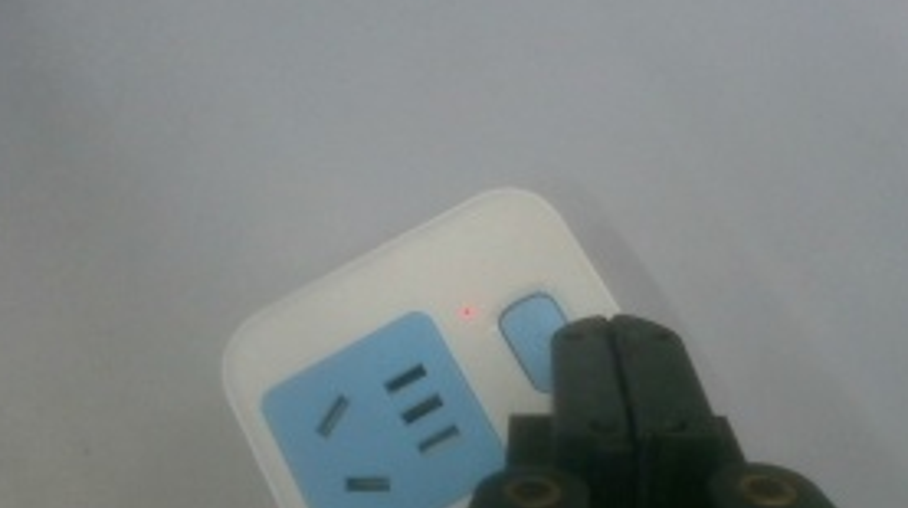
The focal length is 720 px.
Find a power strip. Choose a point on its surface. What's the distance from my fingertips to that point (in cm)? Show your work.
Where the fingertips would meet: pixel (602, 368), depth ≈ 11.2 cm
Power strip: pixel (385, 368), depth ≈ 13.1 cm
Forward = object depth − fingertip depth = 13.1 − 11.2 = 1.9 cm
Right of the fingertips ≈ -3.8 cm
Down from the fingertips ≈ 0.1 cm
Straight-line distance = √(forward² + right² + down²) = √(1.9² + (-3.8)² + 0.1²) = 4.2 cm
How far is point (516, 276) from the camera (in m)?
0.137
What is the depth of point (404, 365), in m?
0.131
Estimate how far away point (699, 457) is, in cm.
8.1
